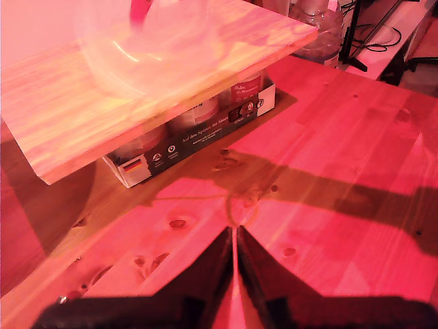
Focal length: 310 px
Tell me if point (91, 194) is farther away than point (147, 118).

Yes

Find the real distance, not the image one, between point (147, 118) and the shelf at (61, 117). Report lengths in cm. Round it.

11 cm

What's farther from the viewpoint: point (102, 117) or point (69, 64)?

Point (69, 64)

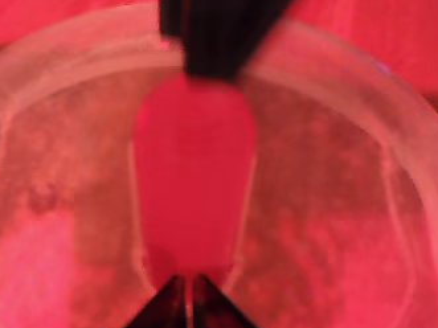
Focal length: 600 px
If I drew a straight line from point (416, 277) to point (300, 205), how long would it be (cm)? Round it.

4 cm

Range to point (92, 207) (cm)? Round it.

21 cm

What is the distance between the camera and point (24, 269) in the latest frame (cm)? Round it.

19 cm

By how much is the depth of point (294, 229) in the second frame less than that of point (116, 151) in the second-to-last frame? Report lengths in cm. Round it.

24 cm

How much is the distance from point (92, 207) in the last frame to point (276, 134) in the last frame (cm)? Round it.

8 cm

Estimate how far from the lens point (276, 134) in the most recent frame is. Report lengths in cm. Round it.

23 cm

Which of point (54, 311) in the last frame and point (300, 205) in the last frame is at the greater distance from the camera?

Point (300, 205) in the last frame

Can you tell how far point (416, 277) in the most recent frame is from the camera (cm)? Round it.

20 cm

